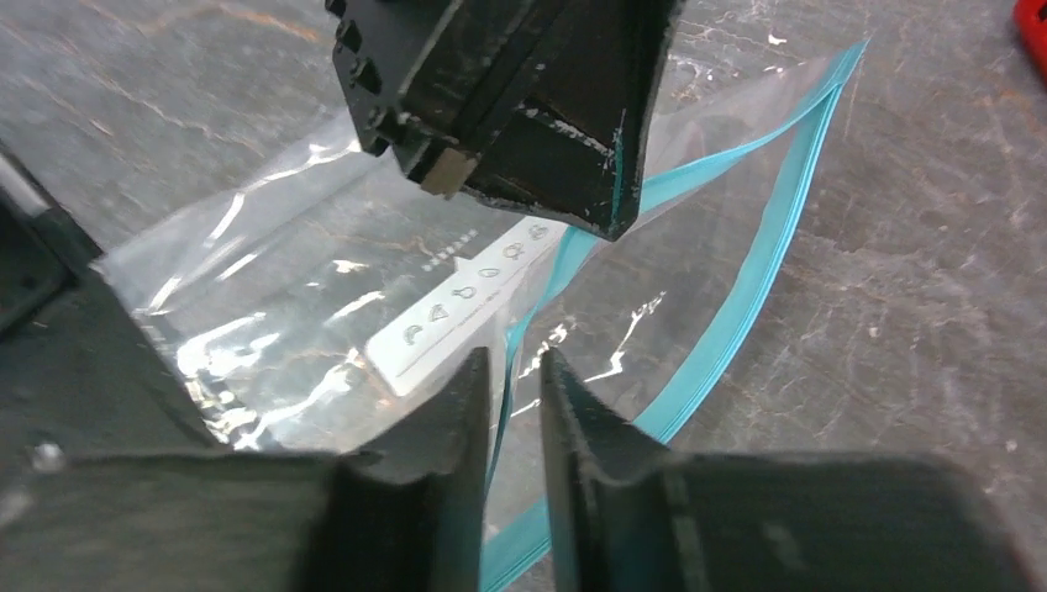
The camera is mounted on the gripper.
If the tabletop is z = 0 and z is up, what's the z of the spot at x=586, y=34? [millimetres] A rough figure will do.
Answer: It's 155 millimetres up.
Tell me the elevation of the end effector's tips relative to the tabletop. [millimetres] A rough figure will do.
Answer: The tips are 99 millimetres up.
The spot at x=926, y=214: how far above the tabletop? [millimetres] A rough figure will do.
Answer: Its height is 0 millimetres.
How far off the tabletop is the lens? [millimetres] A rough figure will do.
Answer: It's 245 millimetres up.
